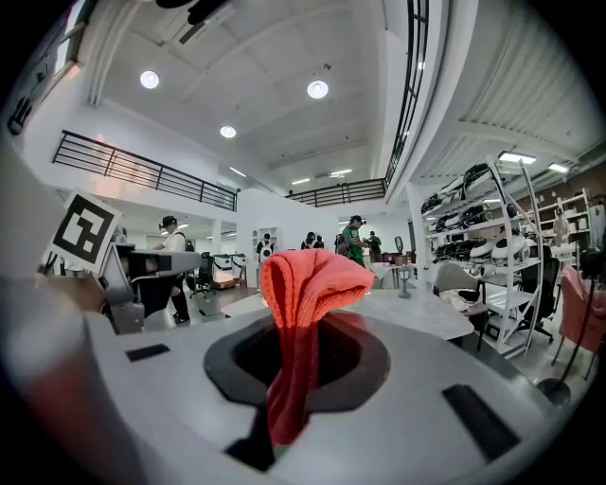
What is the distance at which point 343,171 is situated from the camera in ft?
24.191

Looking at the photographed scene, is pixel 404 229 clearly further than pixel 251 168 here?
No

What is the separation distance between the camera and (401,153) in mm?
3051

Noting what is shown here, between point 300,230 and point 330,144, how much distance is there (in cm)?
454.4

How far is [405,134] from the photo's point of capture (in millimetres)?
2424

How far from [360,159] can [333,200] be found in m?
3.265

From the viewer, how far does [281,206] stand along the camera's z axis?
4552mm

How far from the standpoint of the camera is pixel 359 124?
4695mm

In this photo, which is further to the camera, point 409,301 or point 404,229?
point 404,229

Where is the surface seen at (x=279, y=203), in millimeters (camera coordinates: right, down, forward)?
(-740, -1091, 4577)

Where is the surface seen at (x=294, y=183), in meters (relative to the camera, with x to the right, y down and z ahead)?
(-0.457, -3.279, 8.485)

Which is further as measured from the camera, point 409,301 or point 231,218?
point 231,218

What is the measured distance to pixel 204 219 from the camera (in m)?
4.326

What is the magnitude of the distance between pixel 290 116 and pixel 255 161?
2990 millimetres

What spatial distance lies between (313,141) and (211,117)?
426.3 centimetres

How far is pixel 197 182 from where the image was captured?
13.534 ft

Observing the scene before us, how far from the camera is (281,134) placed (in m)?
5.293
